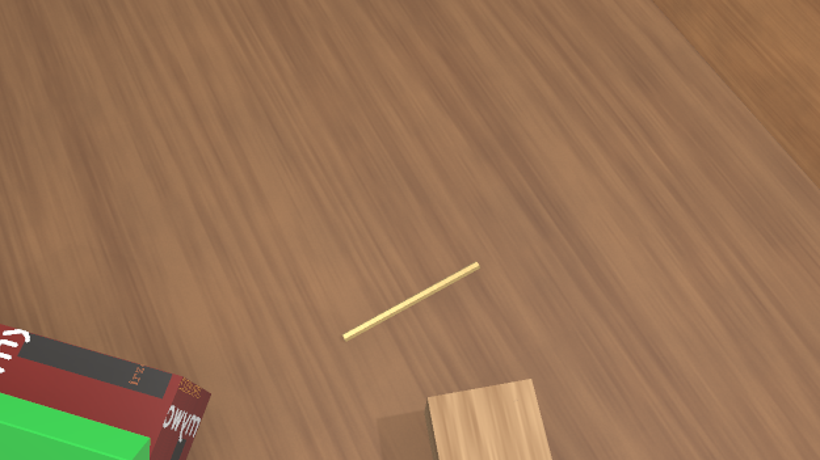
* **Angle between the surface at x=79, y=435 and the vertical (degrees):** 49°
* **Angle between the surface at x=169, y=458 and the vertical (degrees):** 0°
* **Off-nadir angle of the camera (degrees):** 24°
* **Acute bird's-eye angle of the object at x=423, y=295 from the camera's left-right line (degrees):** 30°
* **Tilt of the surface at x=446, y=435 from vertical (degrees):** 90°
